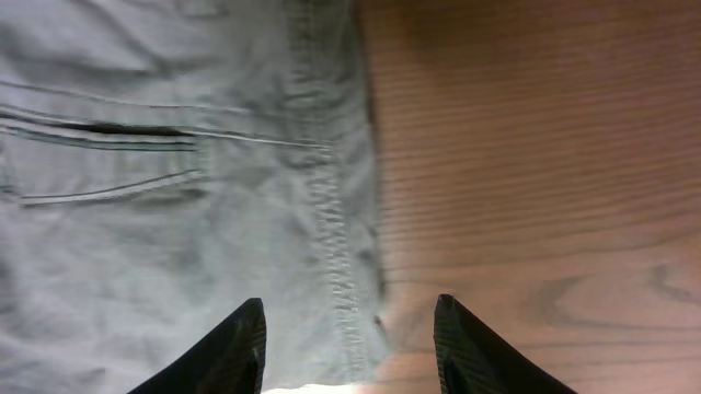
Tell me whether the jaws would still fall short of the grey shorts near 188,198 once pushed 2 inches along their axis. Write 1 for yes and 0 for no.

1

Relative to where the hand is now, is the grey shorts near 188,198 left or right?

left

